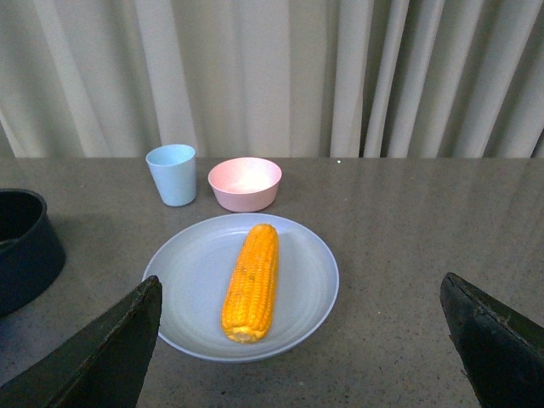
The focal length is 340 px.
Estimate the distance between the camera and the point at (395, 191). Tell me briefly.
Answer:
Approximately 598 mm.
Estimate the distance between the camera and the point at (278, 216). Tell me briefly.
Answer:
Approximately 538 mm.
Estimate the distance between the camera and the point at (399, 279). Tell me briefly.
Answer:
Approximately 421 mm.
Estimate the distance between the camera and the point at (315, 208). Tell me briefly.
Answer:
Approximately 556 mm.
